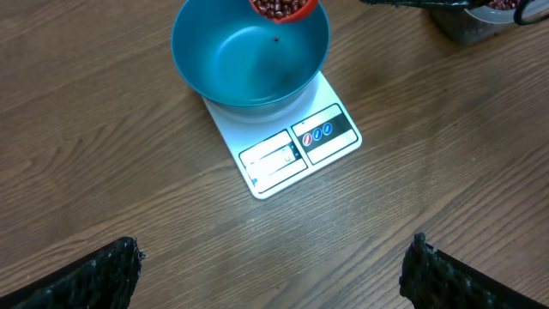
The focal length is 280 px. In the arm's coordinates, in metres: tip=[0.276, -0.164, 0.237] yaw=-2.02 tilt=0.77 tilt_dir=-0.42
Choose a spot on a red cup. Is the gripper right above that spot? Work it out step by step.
Red cup: pixel (294, 15)
Where the gripper would land: (279, 246)
Error right in the picture ≈ 0.013 m
Error up in the picture ≈ 0.189 m
Picture right, in the arm's axes = (cos(yaw), sin(yaw)) = (cos(-2.02), sin(-2.02)) = (-0.434, -0.901)
Picture up, in the arm's axes = (-sin(yaw), cos(yaw)) = (0.901, -0.434)
Move = error right * picture right + error up * picture up = 0.013 * (-0.434, -0.901) + 0.189 * (0.901, -0.434) = (0.165, -0.094) m
Goal = tip + move = (0.276, -0.164) + (0.165, -0.094) = (0.441, -0.258) m
Length of the move = sqrt(0.165^2 + (-0.094)^2) = 0.190 m
Lined up (within 0.02 m)? 0.190 >= 0.02, so no
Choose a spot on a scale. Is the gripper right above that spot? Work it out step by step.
Scale: pixel (288, 137)
Where the gripper would land: (279, 246)
Error right in the picture ≈ 0.011 m
Error up in the picture ≈ 0.129 m
Picture right, in the arm's axes = (cos(yaw), sin(yaw)) = (cos(-2.02), sin(-2.02)) = (-0.434, -0.901)
Picture up, in the arm's axes = (-sin(yaw), cos(yaw)) = (0.901, -0.434)
Move = error right * picture right + error up * picture up = 0.011 * (-0.434, -0.901) + 0.129 * (0.901, -0.434) = (0.111, -0.066) m
Goal = tip + move = (0.276, -0.164) + (0.111, -0.066) = (0.387, -0.230) m
Length of the move = sqrt(0.111^2 + (-0.066)^2) = 0.129 m
Lined up (within 0.02 m)? 0.129 >= 0.02, so no
